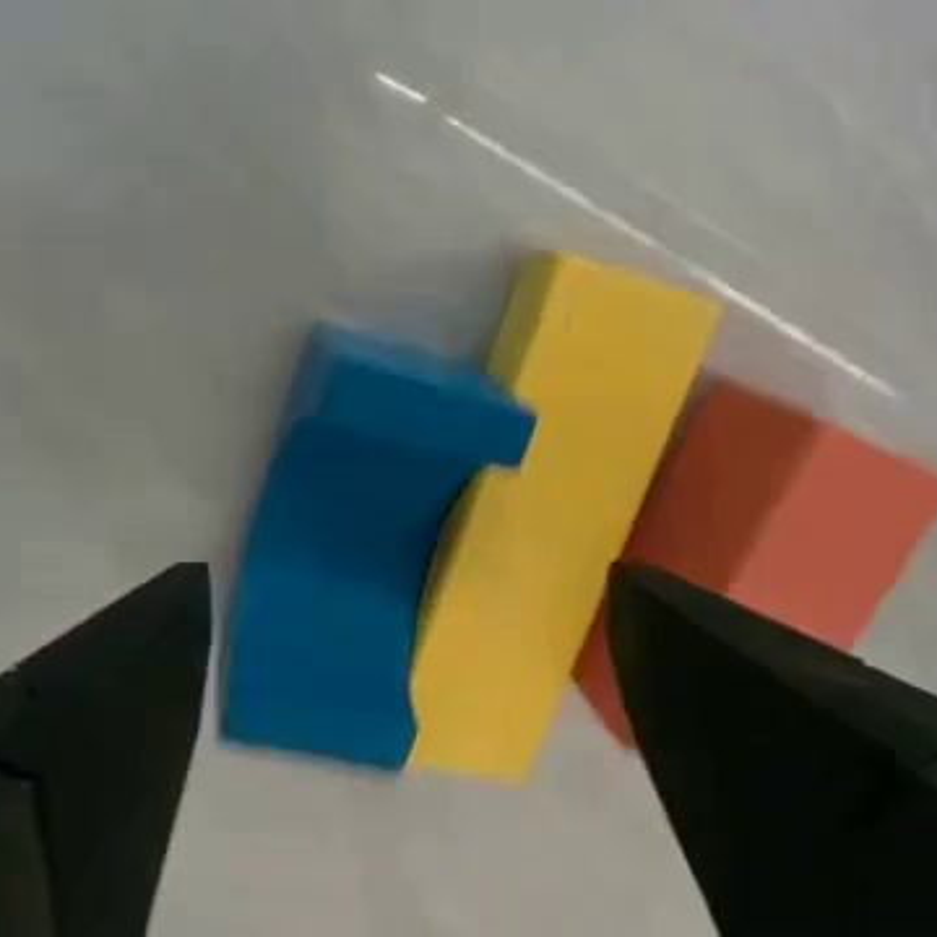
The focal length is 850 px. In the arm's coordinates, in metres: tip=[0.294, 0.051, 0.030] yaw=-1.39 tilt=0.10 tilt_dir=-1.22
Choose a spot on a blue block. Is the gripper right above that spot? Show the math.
Blue block: at (402, 417)
Going straight down, the gripper lands at: (402, 530)
Offset right in the picture: about -0.001 m
Offset up in the picture: about 0.018 m
Picture right, in the arm's axes = (cos(yaw), sin(yaw)) = (cos(-1.39), sin(-1.39)) = (0.180, -0.984)
Picture up, in the arm's axes = (-sin(yaw), cos(yaw)) = (0.984, 0.180)
Move = offset right * picture right + offset up * picture up = -0.001 * (0.180, -0.984) + 0.018 * (0.984, 0.180) = (0.018, 0.004) m
Goal = tip + move = (0.294, 0.051) + (0.018, 0.004) = (0.312, 0.055) m
Length of the move = sqrt(0.018^2 + 0.004^2) = 0.018 m
Lined up (within 0.02 m)? 0.018 < 0.02, so yes
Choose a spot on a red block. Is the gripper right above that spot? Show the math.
Red block: at (789, 511)
Going straight down, the gripper lands at: (402, 530)
Offset right in the picture: about 0.057 m
Offset up in the picture: about 0.006 m
Picture right, in the arm's axes = (cos(yaw), sin(yaw)) = (cos(-1.39), sin(-1.39)) = (0.180, -0.984)
Picture up, in the arm's axes = (-sin(yaw), cos(yaw)) = (0.984, 0.180)
Move = offset right * picture right + offset up * picture up = 0.057 * (0.180, -0.984) + 0.006 * (0.984, 0.180) = (0.016, -0.055) m
Goal = tip + move = (0.294, 0.051) + (0.016, -0.055) = (0.310, -0.004) m
Length of the move = sqrt(0.016^2 + (-0.055)^2) = 0.057 m
Lined up (within 0.02 m)? 0.057 >= 0.02, so no
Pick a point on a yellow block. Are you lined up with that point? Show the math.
Yellow block: at (599, 347)
Going straight down, the gripper lands at: (402, 530)
Offset right in the picture: about 0.029 m
Offset up in the picture: about 0.028 m
Picture right, in the arm's axes = (cos(yaw), sin(yaw)) = (cos(-1.39), sin(-1.39)) = (0.180, -0.984)
Picture up, in the arm's axes = (-sin(yaw), cos(yaw)) = (0.984, 0.180)
Move = offset right * picture right + offset up * picture up = 0.029 * (0.180, -0.984) + 0.028 * (0.984, 0.180) = (0.033, -0.023) m
Goal = tip + move = (0.294, 0.051) + (0.033, -0.023) = (0.327, 0.028) m
Length of the move = sqrt(0.033^2 + (-0.023)^2) = 0.040 m
Lined up (within 0.02 m)? 0.040 >= 0.02, so no
